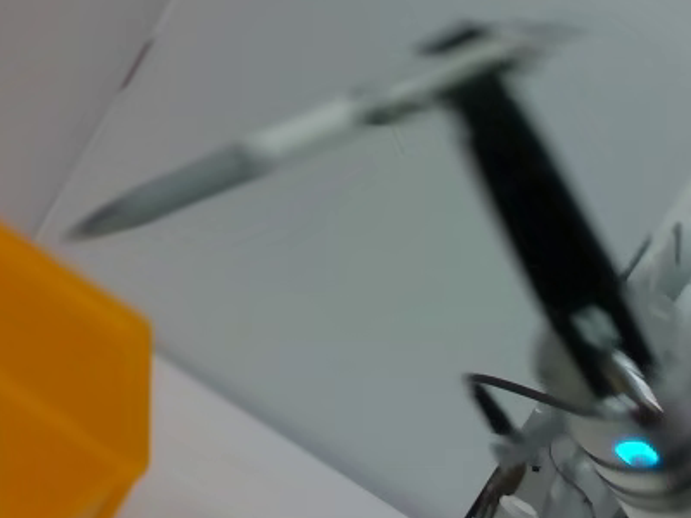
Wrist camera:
As far as I can tell, the point at [349, 85] is 79.2 centimeters from the camera.
Along the optical axis, the point at [517, 484] is offset behind the point at [456, 392] by 152.1 centimeters.
Between the point at [403, 242] and the point at [679, 225], the one that comes first in depth is the point at [403, 242].
